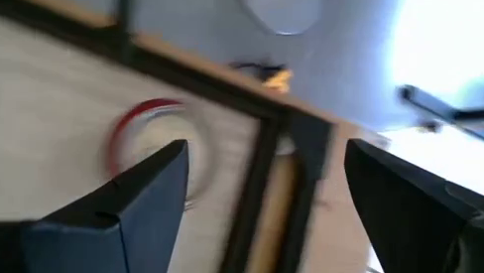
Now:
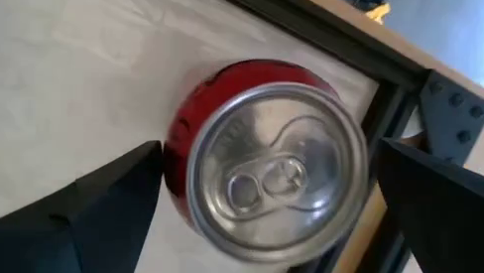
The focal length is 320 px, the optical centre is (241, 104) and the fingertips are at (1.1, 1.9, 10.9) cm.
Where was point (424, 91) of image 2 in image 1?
[289, 121]
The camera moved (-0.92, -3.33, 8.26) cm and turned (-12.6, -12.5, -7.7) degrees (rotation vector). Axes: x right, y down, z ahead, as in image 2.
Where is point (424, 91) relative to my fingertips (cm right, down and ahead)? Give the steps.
Match in image 1: (289, 121)
Lens distortion: small
Without the rotation = (289, 121) rotated by (12.6, 12.5, 7.7) degrees = (367, 61)
Shift in x = 367 - 424 = -57 px
Pixels from centre = 367 - 241 = 126 px
Depth = (focal length · move right - pixels from centre · move ahead) / shift = (320 · (-0.92) - 126 · 8.26) / (-57) = (-294.4 - 1040.76) / (-57) = -1335.16 / (-57) = 23.4 cm
Right of the camera ≈ 13.6 cm
Down from the camera ≈ -0.9 cm
From the fingertips = (right, down, depth) - fingertips = (13.6, -0.9, 23.4) - (1.1, 1.9, 10.9) = (12.5, -2.8, 12.5) cm
Between the fingers? no
